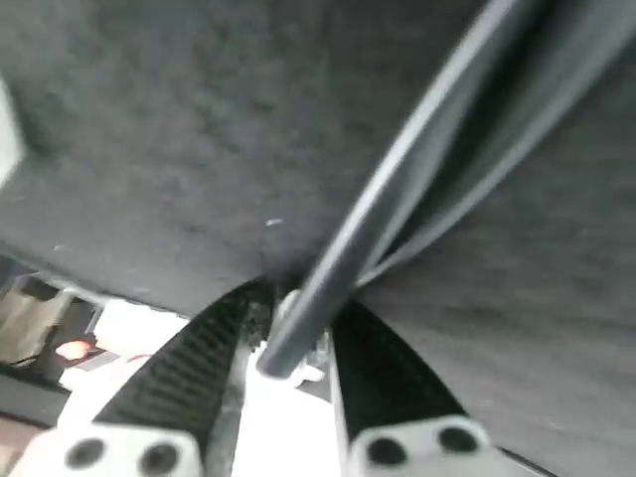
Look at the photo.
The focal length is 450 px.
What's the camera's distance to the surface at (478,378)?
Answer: That's 142 mm.
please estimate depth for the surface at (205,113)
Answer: About 74 mm from the camera.
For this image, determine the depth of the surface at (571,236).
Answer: Roughly 66 mm.
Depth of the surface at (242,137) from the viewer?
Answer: Close to 76 mm.
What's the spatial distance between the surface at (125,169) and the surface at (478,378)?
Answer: About 118 mm.
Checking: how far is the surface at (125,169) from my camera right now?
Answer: It's roughly 103 mm from the lens.
